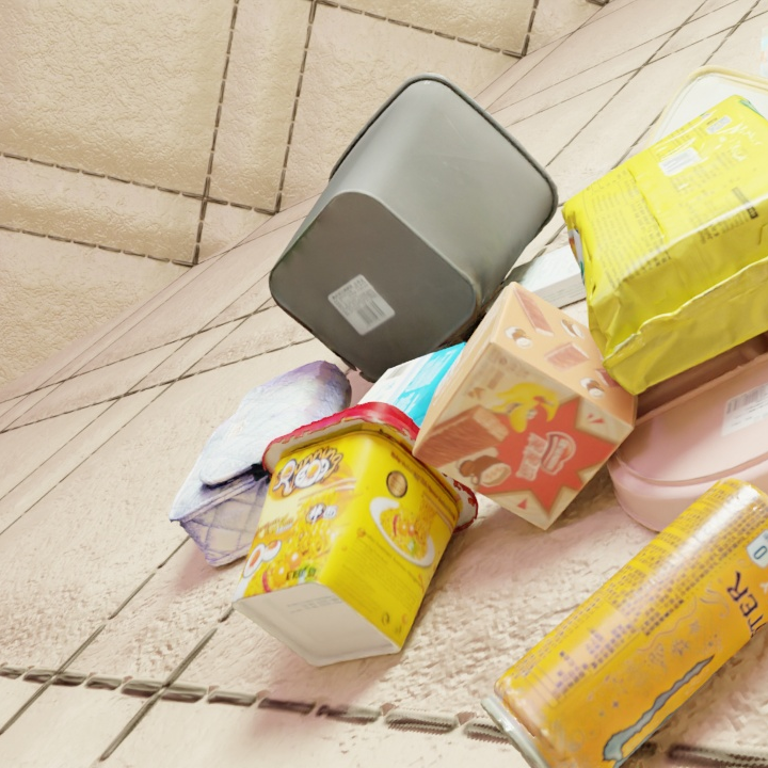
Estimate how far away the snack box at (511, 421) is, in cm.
57.5
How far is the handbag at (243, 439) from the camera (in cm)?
84.1
